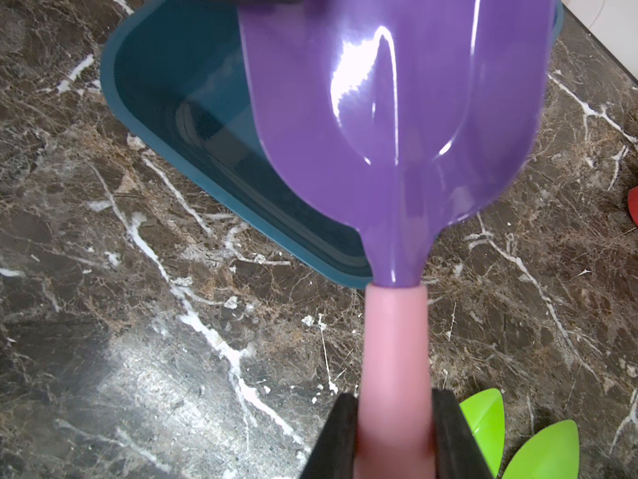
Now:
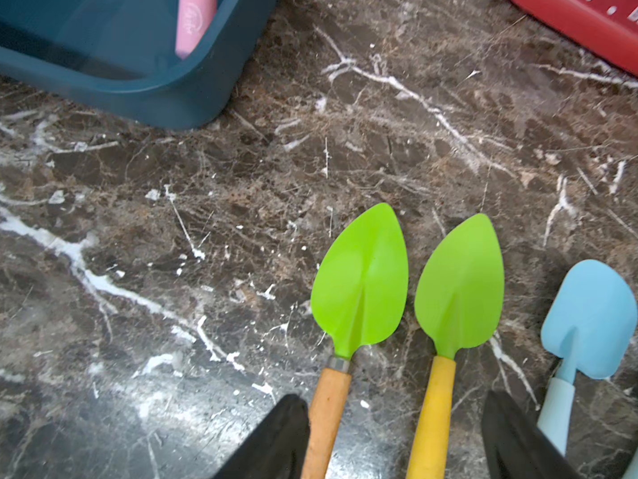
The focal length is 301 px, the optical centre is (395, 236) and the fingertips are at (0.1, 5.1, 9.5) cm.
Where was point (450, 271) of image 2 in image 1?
[534, 461]
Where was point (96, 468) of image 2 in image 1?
out of view
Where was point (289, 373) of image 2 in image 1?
out of view
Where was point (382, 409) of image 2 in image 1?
out of view
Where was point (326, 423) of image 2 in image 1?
out of view
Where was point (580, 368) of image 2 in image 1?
out of view
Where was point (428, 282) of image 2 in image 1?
[516, 468]
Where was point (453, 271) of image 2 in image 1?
[536, 462]
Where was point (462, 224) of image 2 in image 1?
[553, 424]
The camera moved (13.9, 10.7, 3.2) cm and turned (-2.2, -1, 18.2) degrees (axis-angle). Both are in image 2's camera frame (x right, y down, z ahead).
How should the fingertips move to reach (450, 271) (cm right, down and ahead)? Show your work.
In image 1: (534, 461)
Lens distortion: small
Corrected for the turn = (534, 461) rotated by (2.2, 1, -18.2) degrees = (598, 392)
Parallax in x = 598 - 450 = 148 px
Pixels from centre = 598 - 395 = 203 px
Depth = (focal length * move right - pixels from centre * move ahead) / parallax = (301 * 13.9 - 203 * 3.2) / 148 = (4183.9 - 649.6) / 148 = 3534.3 / 148 = 23.9 cm
Right of the camera ≈ 4.4 cm
Down from the camera ≈ 2.6 cm
Offset = (right, down, depth) - fingertips = (4.4, 2.6, 23.9) - (0.1, 5.1, 9.5) = (4.3, -2.5, 14.4) cm
Between the fingers? no
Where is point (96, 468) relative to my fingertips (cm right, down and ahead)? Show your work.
In image 1: out of view, so can't triangulate
Estimated depth ≈ 19.3 cm
Right of the camera ≈ -19.3 cm
Down from the camera ≈ 13.9 cm
Offset = (right, down, depth) - fingertips = (-19.3, 13.9, 19.3) - (0.1, 5.1, 9.5) = (-19.4, 8.8, 9.8) cm
Between the fingers? no
